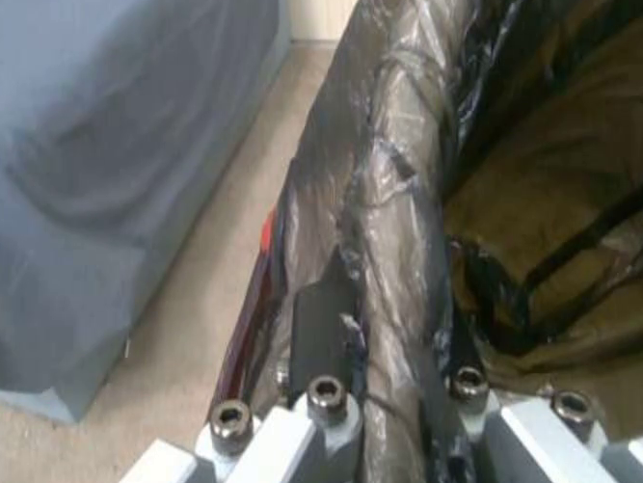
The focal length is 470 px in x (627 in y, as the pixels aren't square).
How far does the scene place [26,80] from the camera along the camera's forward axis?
17.19 inches

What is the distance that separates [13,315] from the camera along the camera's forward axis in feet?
1.329

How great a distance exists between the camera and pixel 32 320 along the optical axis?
0.416 m

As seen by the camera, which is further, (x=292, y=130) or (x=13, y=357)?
(x=292, y=130)

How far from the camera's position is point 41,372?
0.441m

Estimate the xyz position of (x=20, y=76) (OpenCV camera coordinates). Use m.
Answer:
(-0.284, -0.117, 0.442)

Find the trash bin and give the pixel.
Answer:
[402, 214]

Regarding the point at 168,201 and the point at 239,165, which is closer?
the point at 168,201

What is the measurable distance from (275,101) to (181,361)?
48.5 centimetres

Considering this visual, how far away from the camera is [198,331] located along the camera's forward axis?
0.629 m

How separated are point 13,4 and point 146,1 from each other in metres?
0.171

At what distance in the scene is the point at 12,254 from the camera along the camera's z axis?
0.390 metres

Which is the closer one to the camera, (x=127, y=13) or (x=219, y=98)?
(x=127, y=13)

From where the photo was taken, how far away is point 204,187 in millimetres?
734

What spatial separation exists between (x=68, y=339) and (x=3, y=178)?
0.125m

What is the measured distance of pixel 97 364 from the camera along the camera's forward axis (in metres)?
0.575

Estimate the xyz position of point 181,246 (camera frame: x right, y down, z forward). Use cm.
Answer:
(-21.7, 0.6, 73.3)

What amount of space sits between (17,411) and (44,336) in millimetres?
227
